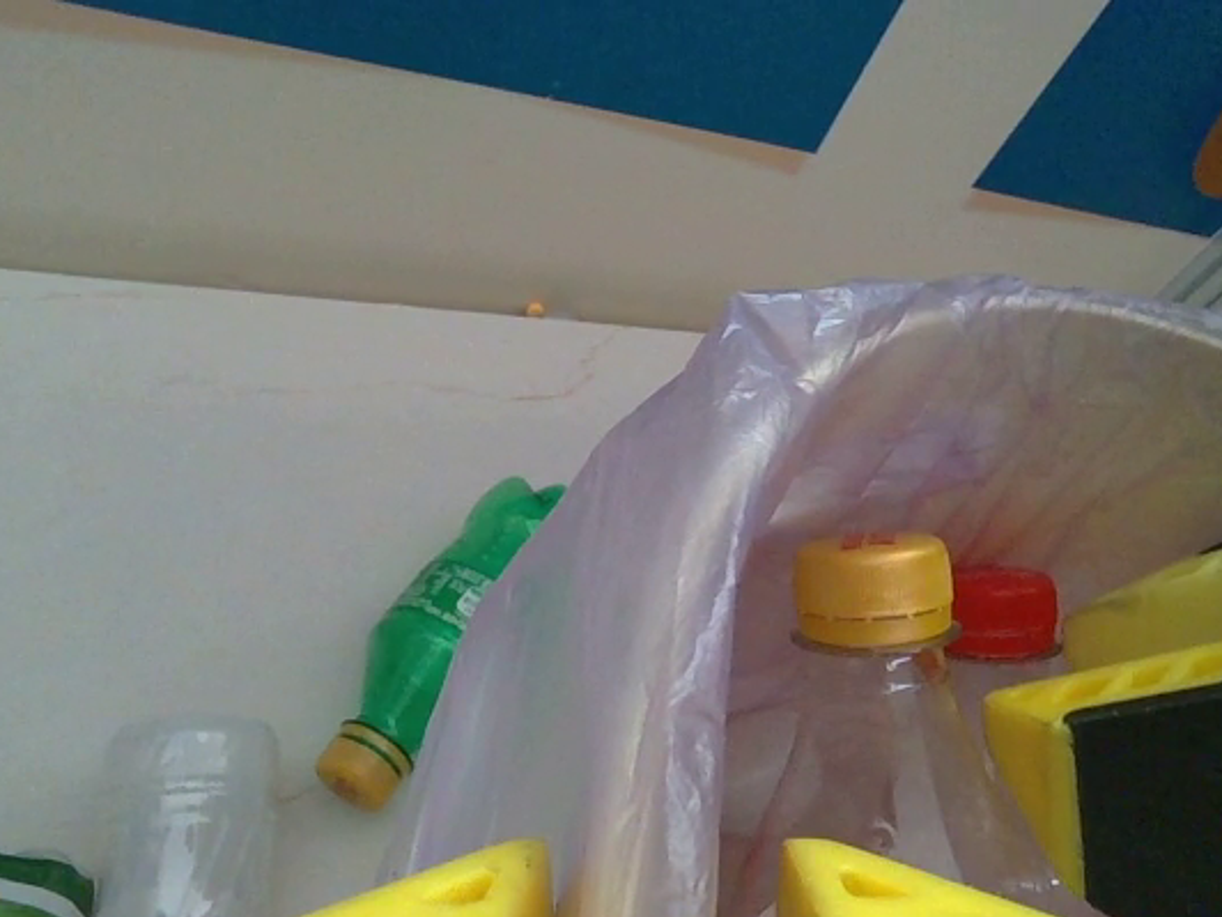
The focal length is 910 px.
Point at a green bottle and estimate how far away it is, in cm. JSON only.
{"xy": [370, 752], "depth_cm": 33.3}
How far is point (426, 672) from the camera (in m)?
0.351
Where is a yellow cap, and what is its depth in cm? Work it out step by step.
Location: (871, 591)
Endpoints: (795, 591), (952, 591)
Apparent size = 952 - 795 = 157 px
Physical size ~ 3.1 cm
Depth = focal length * physical size / apparent size = 910 * 3.1 / 157 = 18.0 cm
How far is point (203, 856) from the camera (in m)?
0.287
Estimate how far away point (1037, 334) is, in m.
0.171
